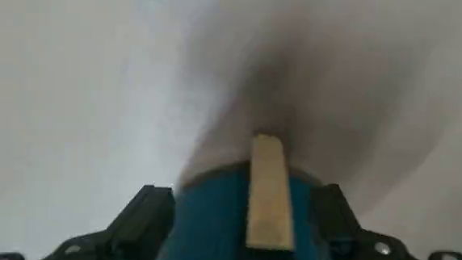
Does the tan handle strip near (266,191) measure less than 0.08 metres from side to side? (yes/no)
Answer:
yes
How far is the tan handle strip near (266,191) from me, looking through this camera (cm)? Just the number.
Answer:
26.8
